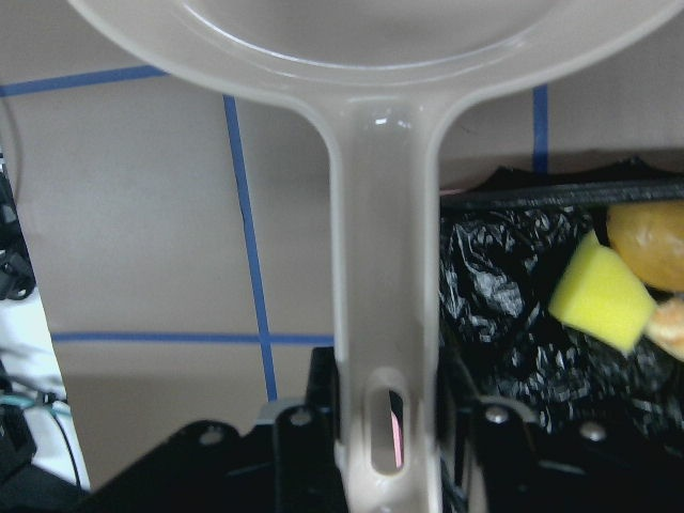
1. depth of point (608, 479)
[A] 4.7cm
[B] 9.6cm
B
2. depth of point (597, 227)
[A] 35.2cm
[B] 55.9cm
A
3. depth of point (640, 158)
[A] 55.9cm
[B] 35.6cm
B
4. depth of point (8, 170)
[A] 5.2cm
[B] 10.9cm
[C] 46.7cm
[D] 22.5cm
C
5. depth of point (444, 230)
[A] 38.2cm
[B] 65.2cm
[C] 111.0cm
A
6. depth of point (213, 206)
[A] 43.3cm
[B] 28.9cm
A
